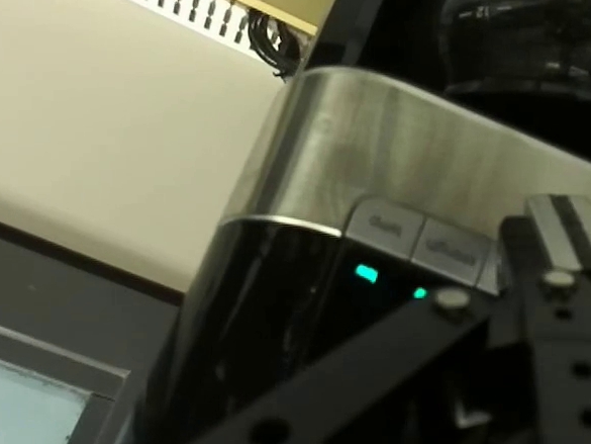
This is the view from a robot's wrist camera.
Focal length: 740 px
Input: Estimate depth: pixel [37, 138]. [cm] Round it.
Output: 58 centimeters
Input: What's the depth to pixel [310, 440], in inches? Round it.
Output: 4 inches
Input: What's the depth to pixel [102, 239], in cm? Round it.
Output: 56 centimeters
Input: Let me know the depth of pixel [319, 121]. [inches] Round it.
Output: 7 inches
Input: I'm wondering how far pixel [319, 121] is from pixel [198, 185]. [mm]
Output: 406 millimeters
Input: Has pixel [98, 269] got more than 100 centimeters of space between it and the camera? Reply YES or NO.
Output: NO
